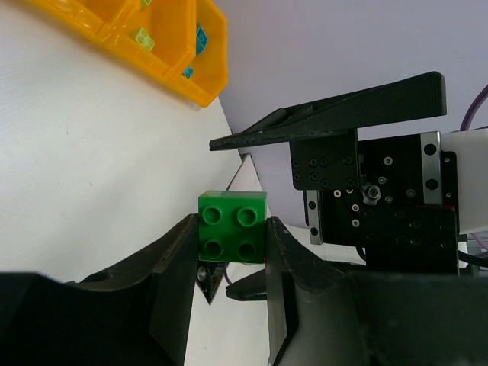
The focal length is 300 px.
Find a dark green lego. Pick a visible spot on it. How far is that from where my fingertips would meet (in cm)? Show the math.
Where the fingertips would meet: pixel (230, 221), depth ~ 14.9 cm
Dark green lego: pixel (231, 216), depth ~ 13.5 cm
Forward = object depth - fingertip depth = 13.5 - 14.9 = -1.4 cm
Right of the fingertips ~ 0.1 cm
Down from the fingertips ~ -0.4 cm
Total distance = sqrt(forward**2 + right**2 + down**2) = sqrt((-1.4)**2 + 0.1**2 + (-0.4)**2) = 1.5 cm
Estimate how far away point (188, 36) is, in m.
0.461
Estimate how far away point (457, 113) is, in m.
0.605
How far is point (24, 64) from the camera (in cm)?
31.4
